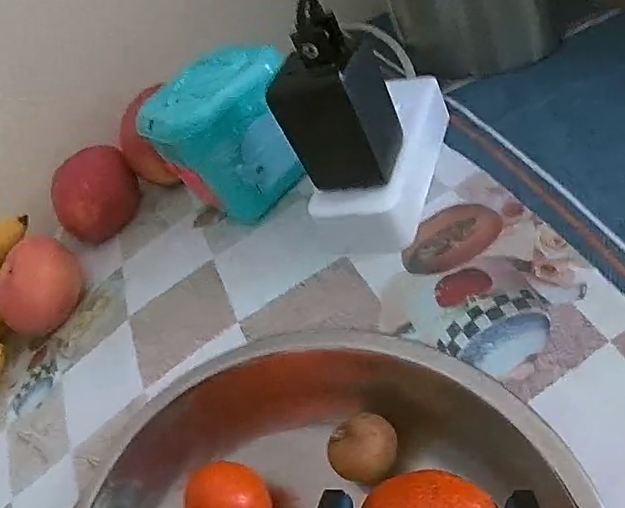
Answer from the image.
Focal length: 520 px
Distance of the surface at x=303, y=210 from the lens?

about 307 mm

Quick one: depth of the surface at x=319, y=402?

about 205 mm

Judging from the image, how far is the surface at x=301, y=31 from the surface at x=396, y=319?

about 134 mm

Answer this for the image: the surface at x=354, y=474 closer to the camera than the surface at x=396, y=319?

yep

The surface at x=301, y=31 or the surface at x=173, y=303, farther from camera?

the surface at x=173, y=303

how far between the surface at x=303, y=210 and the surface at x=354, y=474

about 171 mm

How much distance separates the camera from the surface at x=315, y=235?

about 289 mm

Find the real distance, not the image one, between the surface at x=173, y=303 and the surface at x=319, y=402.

about 137 mm

